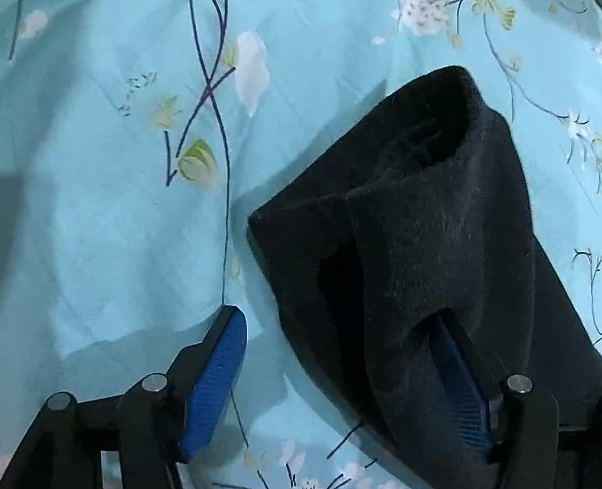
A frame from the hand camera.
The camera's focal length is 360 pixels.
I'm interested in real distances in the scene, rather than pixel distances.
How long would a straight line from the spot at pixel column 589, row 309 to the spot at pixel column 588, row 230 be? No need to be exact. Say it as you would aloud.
Seventy-five millimetres.

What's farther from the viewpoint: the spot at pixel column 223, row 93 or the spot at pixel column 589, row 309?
The spot at pixel column 589, row 309.

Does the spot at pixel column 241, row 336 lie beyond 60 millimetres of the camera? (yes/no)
Yes.

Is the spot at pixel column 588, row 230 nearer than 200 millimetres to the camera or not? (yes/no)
No.

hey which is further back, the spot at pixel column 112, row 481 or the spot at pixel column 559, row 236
The spot at pixel column 559, row 236.

